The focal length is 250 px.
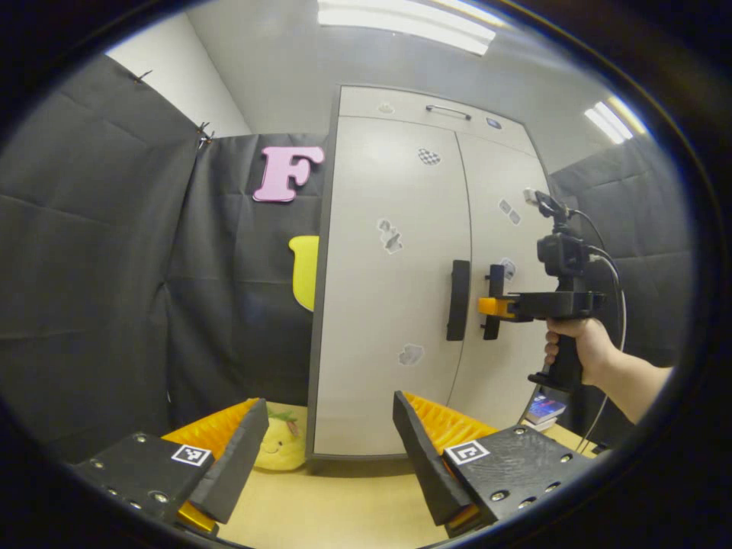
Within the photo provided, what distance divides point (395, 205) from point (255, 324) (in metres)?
0.76

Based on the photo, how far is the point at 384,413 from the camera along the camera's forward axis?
1.309 ft

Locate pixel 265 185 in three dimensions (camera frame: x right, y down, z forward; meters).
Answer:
(-0.438, -0.462, 0.966)

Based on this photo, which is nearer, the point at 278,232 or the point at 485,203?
the point at 485,203

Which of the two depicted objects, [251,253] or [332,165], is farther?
[251,253]

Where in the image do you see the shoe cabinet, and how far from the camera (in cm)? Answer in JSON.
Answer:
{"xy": [390, 305], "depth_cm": 40.6}

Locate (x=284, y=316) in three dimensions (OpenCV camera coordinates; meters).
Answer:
(-0.314, 0.187, 0.890)

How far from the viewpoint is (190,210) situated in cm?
83.3

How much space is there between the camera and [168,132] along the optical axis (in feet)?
2.10

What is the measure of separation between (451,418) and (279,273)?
89.2 cm

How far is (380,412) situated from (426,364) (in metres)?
0.14

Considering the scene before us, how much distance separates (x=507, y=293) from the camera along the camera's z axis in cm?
42.4

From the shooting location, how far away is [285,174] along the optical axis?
1.00 m

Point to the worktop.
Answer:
(330, 503)

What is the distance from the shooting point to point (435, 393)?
40.9 cm

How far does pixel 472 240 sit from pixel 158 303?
1066 millimetres

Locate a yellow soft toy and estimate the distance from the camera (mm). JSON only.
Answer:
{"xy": [282, 446], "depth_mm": 407}

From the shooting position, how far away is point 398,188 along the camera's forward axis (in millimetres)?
413

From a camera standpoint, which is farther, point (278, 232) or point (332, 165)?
point (278, 232)

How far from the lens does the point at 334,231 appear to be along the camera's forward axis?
1.314ft
